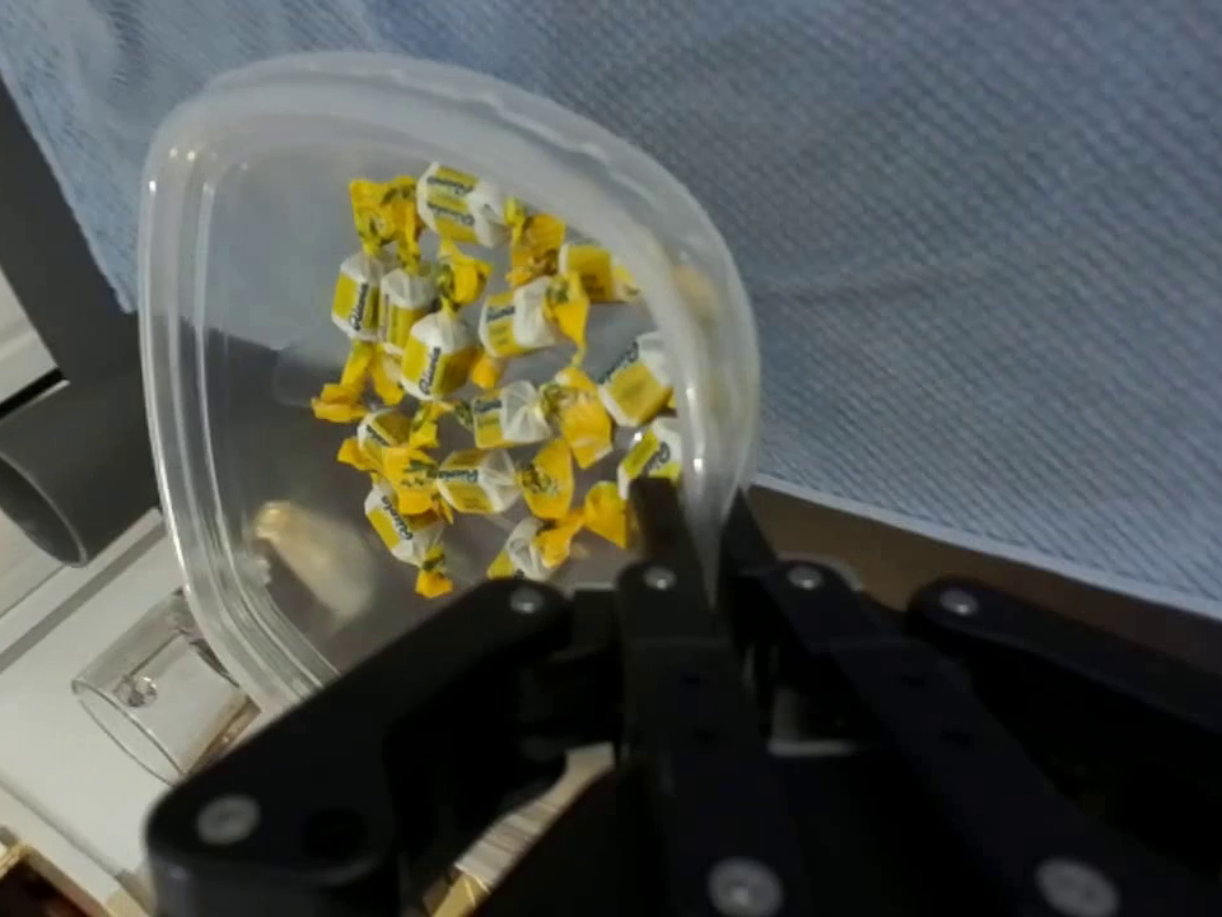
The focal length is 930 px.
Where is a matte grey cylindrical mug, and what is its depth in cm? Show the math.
Pixel: (64, 456)
Endpoints: (41, 397), (121, 531)
Size in the image = √((121 - 41)² + (531 - 397)²) = 156 px
Actual size ≈ 8.5 cm
Depth = focal length · actual size / size in the image = 930 · 8.5 / 156 = 50.7 cm
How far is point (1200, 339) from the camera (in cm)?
22.6
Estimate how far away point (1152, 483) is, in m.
0.26
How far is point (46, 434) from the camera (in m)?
0.49
